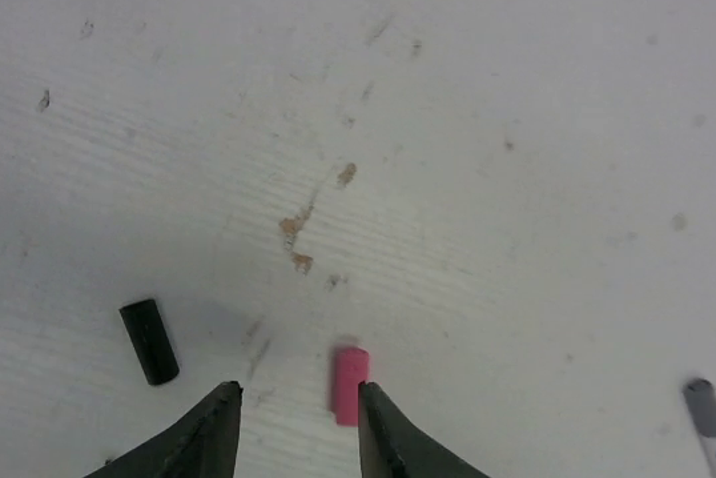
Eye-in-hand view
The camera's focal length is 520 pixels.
Operator: if the hand moves 3 cm straight ahead, does it still fall short of the white pen at (703, 405)
(yes/no)
Robot: yes
Operator: How far left or right of the fingertips is the white pen at (703, 405)? (in cm)
Robot: 19.6 cm right
